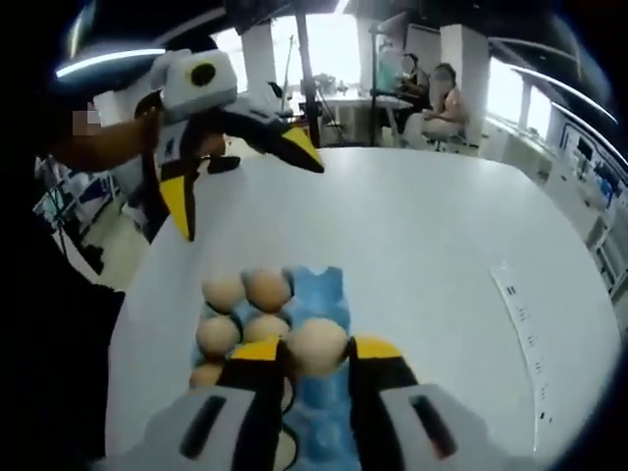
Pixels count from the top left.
Question: Say the depth of the blue tray at pixel <321, 283>. (in m) Number only.
Answer: 0.212

Question: What's the 3D distance the held egg at pixel <316, 343> to the blue tray at pixel <321, 283>? (in m) Number only.
Answer: 0.115

Question: What's the camera depth reading for point <431, 86>? (in m) Number only.
Answer: 1.392

Question: How much more distant from the viewpoint is point <227, 321> than the held egg at pixel <316, 343>? (in m) Number only.
Answer: 0.063

Question: Point <364, 185> vs point <179, 260>: is the first one nearer the camera? Return a boolean.
Answer: False

Question: distance camera point <206, 131>
(in m) Number only.
Answer: 0.168

Question: How far from the camera would you say point <239, 334> is? (in m) Number only.
Answer: 0.160

